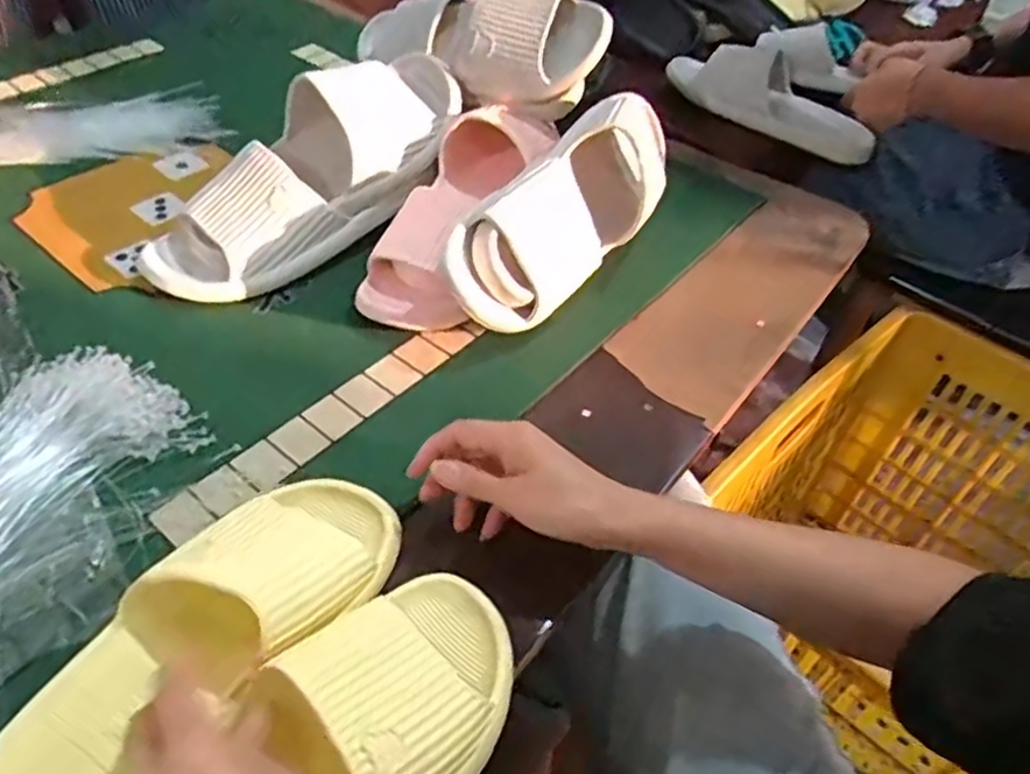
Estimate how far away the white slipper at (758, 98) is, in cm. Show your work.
Edges: (668, 62), (874, 148)
True span across the view ≈ 26.6 cm
Span in the image = sqrt((874 - 668)^2 + (148 - 62)^2) = 223 px
Focal length ≈ 720 px
Distance = focal length * true span / span in the image = 720 * 26.6 / 223 = 85.9 cm
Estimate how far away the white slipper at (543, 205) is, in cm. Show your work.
Edges: (462, 309), (660, 124)
True span across the view ≈ 23.1 cm
Span in the image = sqrt((660 - 462)^2 + (309 - 124)^2) = 271 px
Distance = focal length * true span / span in the image = 720 * 23.1 / 271 = 61.4 cm
